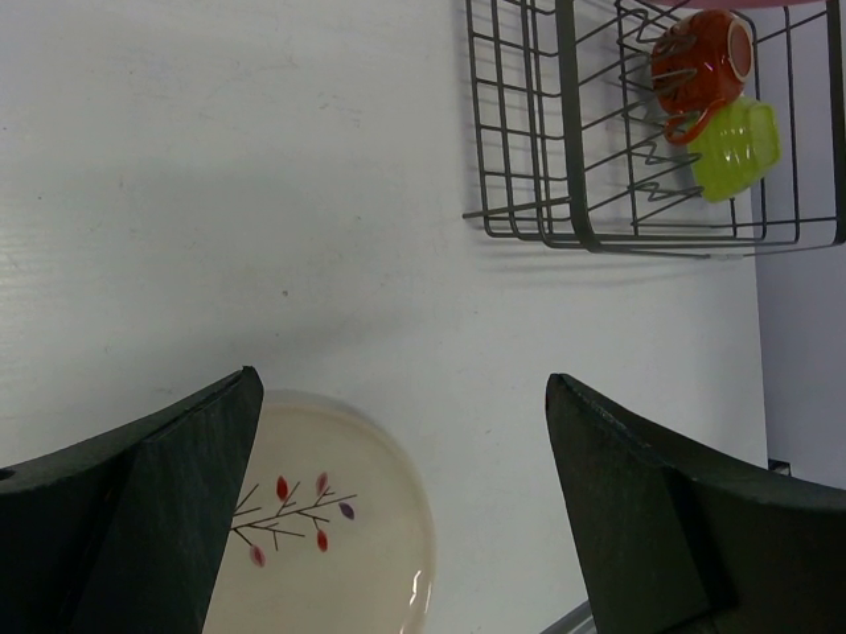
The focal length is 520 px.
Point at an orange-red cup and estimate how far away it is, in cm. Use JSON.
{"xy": [703, 58], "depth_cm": 41.9}
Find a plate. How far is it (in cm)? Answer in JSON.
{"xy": [331, 554], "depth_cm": 28.8}
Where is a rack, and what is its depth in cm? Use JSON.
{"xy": [579, 171], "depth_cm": 26.2}
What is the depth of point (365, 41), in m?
0.311
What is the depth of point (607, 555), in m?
0.102
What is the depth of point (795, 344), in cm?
64.4
